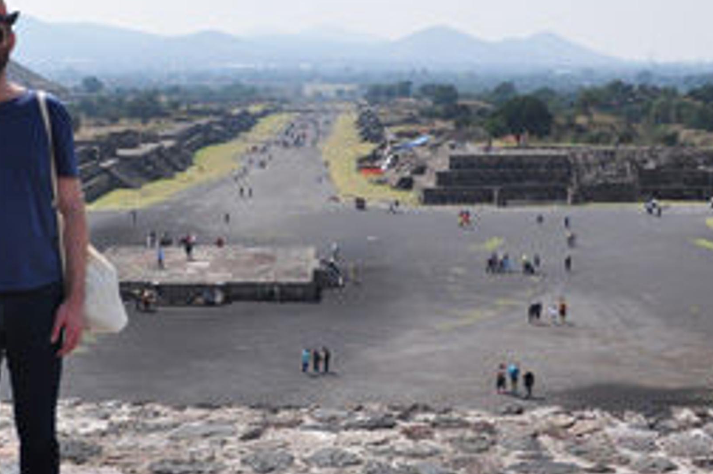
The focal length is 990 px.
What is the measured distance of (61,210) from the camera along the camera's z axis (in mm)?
3728

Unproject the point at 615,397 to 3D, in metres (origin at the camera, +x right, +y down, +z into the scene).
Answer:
(5.41, 3.36, 21.61)

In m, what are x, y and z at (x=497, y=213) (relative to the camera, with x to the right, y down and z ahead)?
(7.40, -1.28, 53.58)

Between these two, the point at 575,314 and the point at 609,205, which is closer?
the point at 575,314

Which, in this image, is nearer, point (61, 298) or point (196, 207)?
point (61, 298)

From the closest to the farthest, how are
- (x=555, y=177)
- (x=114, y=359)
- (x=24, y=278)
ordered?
(x=24, y=278)
(x=114, y=359)
(x=555, y=177)

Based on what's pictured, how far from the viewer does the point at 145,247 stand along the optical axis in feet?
132

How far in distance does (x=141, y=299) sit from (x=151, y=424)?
80.4 ft

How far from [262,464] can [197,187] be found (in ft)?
203

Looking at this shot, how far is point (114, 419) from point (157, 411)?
12.9 inches

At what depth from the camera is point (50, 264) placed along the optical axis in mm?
3630

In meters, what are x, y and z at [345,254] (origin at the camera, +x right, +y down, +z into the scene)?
(-0.53, 0.68, 40.02)

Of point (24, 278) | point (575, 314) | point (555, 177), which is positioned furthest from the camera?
point (555, 177)

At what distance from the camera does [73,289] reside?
146 inches

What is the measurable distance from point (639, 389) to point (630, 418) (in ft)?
53.3

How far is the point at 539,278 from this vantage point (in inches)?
1403

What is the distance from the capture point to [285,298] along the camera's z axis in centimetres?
3165

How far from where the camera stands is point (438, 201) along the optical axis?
57964mm

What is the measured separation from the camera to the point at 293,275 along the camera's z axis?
3261 centimetres

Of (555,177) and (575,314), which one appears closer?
(575,314)

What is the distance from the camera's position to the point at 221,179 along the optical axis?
7225 centimetres

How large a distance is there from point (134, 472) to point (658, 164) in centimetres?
5870

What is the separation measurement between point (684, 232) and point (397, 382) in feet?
91.0
